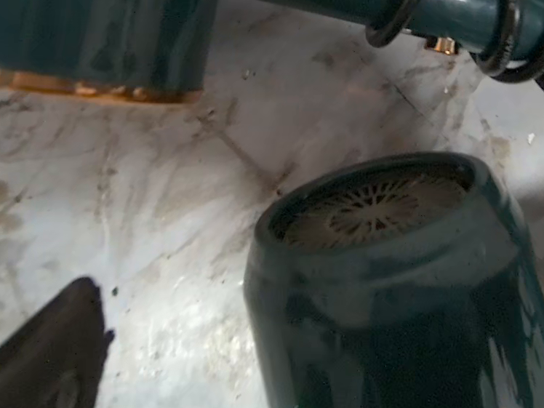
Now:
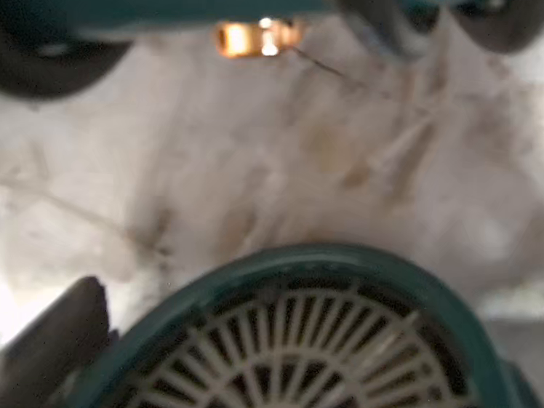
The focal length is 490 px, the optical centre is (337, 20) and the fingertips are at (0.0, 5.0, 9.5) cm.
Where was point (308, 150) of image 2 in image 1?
[385, 145]
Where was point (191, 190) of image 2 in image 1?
[312, 154]
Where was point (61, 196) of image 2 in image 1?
[231, 137]
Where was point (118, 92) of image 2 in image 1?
[297, 84]
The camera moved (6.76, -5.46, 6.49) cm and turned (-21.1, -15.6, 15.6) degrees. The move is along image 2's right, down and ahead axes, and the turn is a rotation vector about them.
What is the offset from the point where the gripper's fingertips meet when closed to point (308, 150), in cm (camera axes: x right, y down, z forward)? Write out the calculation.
In image 1: (385, 145)
Lens distortion: small
Without the rotation = (385, 145) rotated by (21.1, 15.6, -15.6) degrees = (534, -73)
Parallax in x = 534 − 308 = 226 px
Pixels from centre = 534 − 337 = 197 px
Depth = (focal length × move right − pixels from centre × move ahead) / parallax = (490 × 6.76 − 197 × 6.49) / 226 = (3312.4 − 1278.53) / 226 = 2033.87 / 226 = 9.0 cm
Right of the camera ≈ -0.5 cm
Down from the camera ≈ 2.2 cm
From the fingertips = (right, down, depth) − fingertips = (-0.5, 2.2, 9.0) − (0.0, 5.0, 9.5) = (-0.5, -2.8, -0.5) cm
Is that point where the fingertips would close? no
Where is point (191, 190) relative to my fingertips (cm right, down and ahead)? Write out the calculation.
In image 1: (312, 154)
Lens distortion: small
Without the rotation = (312, 154) rotated by (21.1, 15.6, -15.6) degrees = (458, -44)
Parallax in x = 458 − 191 = 267 px
Pixels from centre = 458 − 337 = 121 px
Depth = (focal length × move right − pixels from centre × move ahead) / parallax = (490 × 6.76 − 121 × 6.49) / 267 = (3312.4 − 785.29) / 267 = 2527.11 / 267 = 9.5 cm
Right of the camera ≈ -2.8 cm
Down from the camera ≈ 3.1 cm
From the fingertips = (right, down, depth) − fingertips = (-2.8, 3.1, 9.5) − (0.0, 5.0, 9.5) = (-2.8, -1.9, 0.0) cm
Is that point where the fingertips would close? no
